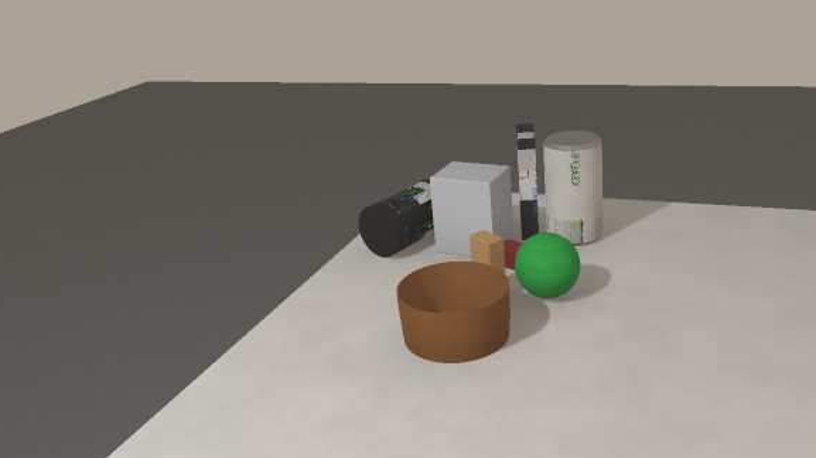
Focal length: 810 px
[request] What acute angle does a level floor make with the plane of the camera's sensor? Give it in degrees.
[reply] 67 degrees
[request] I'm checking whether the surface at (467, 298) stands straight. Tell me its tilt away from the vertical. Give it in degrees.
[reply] 5 degrees
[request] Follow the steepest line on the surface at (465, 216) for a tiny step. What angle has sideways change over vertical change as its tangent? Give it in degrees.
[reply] 0 degrees
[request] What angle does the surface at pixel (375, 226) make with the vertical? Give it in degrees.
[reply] 0 degrees
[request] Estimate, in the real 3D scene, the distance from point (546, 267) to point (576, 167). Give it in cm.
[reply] 16 cm
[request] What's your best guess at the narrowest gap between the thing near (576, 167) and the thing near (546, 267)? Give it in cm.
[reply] 8 cm
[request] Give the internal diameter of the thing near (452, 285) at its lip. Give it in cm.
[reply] 10 cm
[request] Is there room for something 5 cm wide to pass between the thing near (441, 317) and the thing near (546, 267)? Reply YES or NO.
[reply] NO
